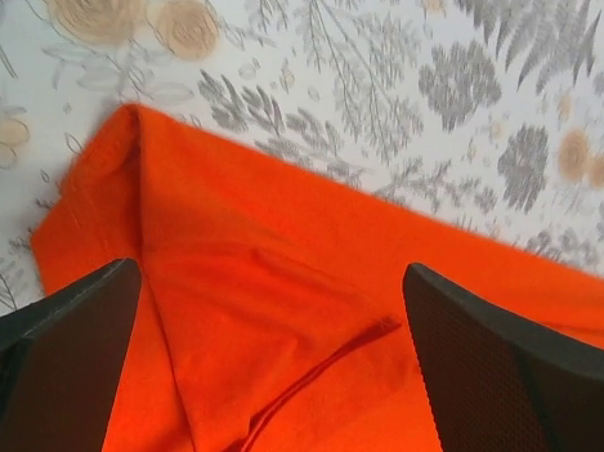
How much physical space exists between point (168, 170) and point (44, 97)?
0.188ft

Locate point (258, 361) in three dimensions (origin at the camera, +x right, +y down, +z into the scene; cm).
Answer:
(-2.3, 7.0, 26.4)

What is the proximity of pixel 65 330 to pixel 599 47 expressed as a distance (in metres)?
0.434

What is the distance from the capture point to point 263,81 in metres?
0.246

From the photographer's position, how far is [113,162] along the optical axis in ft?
0.691

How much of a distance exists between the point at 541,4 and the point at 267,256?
26.4cm

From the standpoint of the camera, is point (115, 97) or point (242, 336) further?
point (242, 336)

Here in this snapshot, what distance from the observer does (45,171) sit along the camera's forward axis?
200 mm

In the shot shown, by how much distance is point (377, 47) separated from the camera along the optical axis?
280 mm

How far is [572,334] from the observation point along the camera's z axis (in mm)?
430

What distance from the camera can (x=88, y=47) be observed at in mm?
200

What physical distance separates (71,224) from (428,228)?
0.678 feet

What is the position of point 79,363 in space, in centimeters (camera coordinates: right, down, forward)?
(-4.7, 2.9, 10.4)

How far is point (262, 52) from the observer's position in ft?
0.796

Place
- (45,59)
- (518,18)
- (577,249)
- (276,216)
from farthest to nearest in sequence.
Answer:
1. (577,249)
2. (518,18)
3. (276,216)
4. (45,59)

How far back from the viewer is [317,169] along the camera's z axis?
272 mm

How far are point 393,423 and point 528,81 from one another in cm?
24.9

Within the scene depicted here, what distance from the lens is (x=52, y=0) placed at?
19.0cm

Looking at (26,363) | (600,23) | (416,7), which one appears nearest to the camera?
(26,363)

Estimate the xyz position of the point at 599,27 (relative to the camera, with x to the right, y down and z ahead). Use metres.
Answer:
(0.226, -0.151, 0.389)

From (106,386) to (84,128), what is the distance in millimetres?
124

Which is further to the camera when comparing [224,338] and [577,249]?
[577,249]

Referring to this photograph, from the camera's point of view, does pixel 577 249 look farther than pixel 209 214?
Yes
